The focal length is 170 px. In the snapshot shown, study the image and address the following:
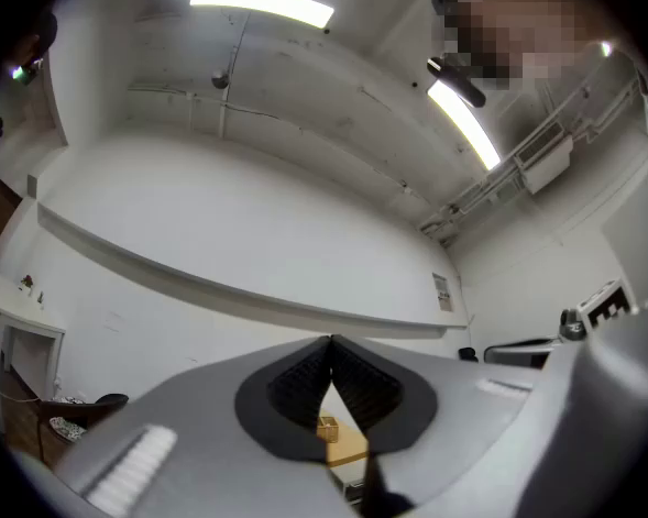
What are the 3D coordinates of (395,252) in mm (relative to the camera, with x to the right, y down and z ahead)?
(856, -78, 1894)

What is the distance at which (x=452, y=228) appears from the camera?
2.47m

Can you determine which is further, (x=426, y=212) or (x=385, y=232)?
(x=426, y=212)

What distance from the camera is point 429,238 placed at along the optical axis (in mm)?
2661

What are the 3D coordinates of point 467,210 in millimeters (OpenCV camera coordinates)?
(2371, -799, 2190)

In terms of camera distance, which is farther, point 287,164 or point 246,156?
point 287,164

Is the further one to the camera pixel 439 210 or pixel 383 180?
pixel 439 210

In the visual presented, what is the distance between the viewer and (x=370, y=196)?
2.15 meters

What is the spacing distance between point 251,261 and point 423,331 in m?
2.01

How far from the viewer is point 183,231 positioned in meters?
0.91

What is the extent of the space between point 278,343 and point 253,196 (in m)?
1.20

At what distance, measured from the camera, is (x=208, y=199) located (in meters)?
1.10

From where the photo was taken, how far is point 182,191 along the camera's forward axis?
3.325 ft

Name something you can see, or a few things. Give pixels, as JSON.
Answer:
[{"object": "box", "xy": [329, 426]}]

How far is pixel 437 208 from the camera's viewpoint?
7.177 ft

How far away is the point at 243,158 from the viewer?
148.4cm

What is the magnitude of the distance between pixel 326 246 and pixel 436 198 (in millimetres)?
2105

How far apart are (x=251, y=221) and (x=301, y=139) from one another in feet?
3.70
